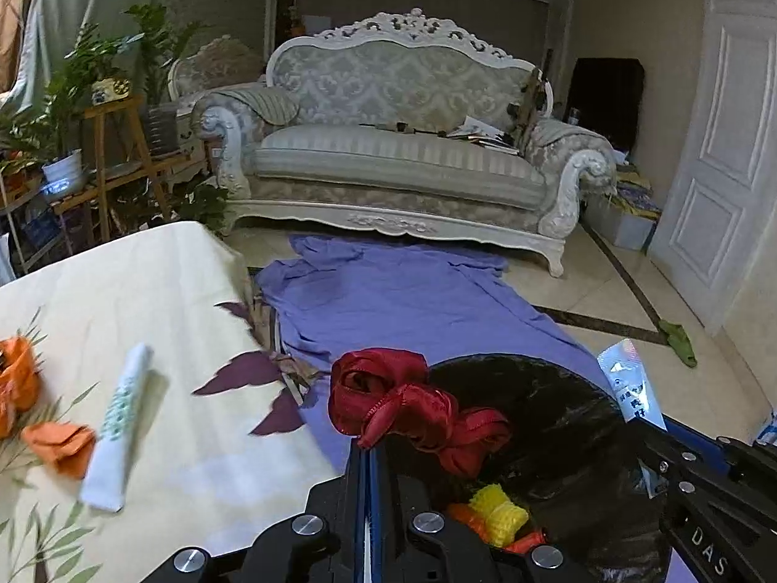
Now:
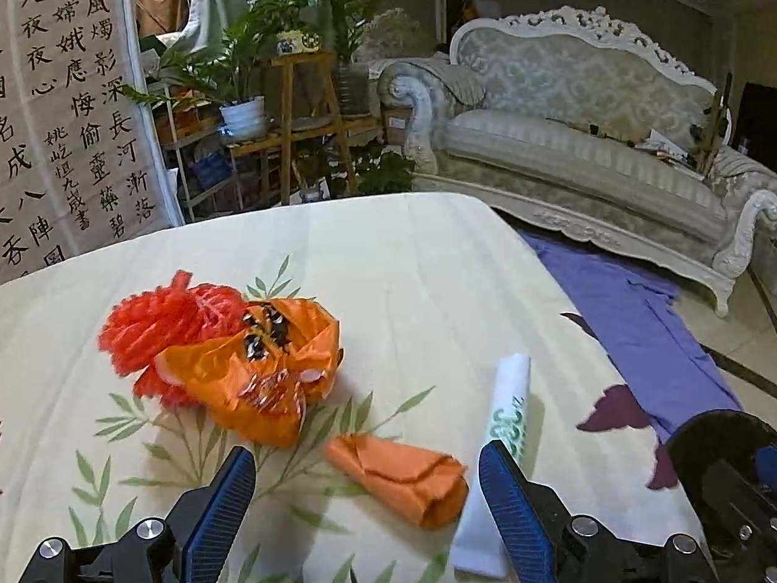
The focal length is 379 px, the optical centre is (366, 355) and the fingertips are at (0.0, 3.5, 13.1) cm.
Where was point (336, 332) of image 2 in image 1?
[27, 356]
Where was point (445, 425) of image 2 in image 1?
[99, 408]
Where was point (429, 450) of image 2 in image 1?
[75, 424]
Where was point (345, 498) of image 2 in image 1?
[38, 466]
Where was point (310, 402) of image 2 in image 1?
[18, 404]
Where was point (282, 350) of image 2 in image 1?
out of view
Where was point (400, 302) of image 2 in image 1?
[96, 329]
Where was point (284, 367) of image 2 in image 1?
out of view
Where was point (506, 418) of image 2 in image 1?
[119, 393]
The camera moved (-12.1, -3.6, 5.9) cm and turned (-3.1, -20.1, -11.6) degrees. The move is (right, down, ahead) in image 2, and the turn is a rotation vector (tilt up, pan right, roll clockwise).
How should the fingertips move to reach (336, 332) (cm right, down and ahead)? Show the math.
Match in image 1: (27, 356)
Lens distortion: too large to triangulate
Estimated depth: about 15.9 cm
Right of the camera = (x - centre x) * depth / focal length = (336 - 366) * 15.9 / 379 = -1.3 cm
Down from the camera = (y - centre y) * depth / focal length = (332 - 355) * 15.9 / 379 = -1.0 cm
Offset = (right, down, depth) - fingertips = (-1.3, -1.0, 15.9) - (0.0, 3.5, 13.1) = (-1.3, -4.5, 2.8) cm
Between the fingers? no
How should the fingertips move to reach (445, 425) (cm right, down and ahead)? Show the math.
Match in image 1: (99, 408)
Lens distortion: too large to triangulate
Estimated depth: about 16.0 cm
Right of the camera = (x - centre x) * depth / focal length = (445 - 366) * 16.0 / 379 = 3.3 cm
Down from the camera = (y - centre y) * depth / focal length = (425 - 355) * 16.0 / 379 = 3.0 cm
Offset = (right, down, depth) - fingertips = (3.3, 3.0, 16.0) - (0.0, 3.5, 13.1) = (3.3, -0.5, 2.9) cm
Between the fingers? no
